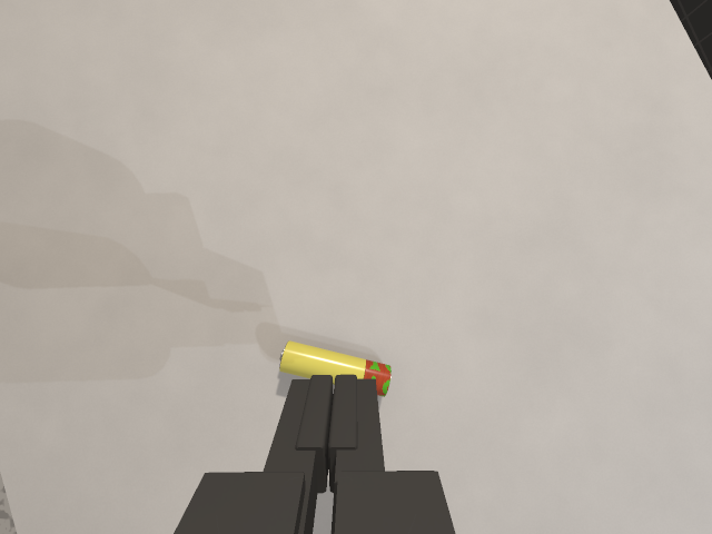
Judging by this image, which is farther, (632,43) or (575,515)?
(632,43)

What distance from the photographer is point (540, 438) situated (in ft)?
0.494

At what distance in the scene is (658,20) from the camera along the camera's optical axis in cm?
17.7

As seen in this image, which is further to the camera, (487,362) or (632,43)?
(632,43)

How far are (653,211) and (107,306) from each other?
28.7cm

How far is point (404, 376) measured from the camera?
0.497 ft

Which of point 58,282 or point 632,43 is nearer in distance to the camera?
point 58,282

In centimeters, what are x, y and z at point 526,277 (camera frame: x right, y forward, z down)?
(8.8, 15.9, 0.5)

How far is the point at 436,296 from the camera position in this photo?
0.512ft

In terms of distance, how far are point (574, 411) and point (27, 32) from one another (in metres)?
0.346

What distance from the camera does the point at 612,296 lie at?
0.159 meters

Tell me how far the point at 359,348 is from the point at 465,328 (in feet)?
0.178

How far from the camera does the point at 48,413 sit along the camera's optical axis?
144 millimetres

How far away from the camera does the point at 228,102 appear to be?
16.3cm

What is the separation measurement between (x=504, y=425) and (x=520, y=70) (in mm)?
190

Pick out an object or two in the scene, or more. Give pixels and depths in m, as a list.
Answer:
- battery (332,364): 0.138 m

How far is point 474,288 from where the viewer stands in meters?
0.157

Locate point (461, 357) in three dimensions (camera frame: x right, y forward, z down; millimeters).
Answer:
(53, 153, 45)
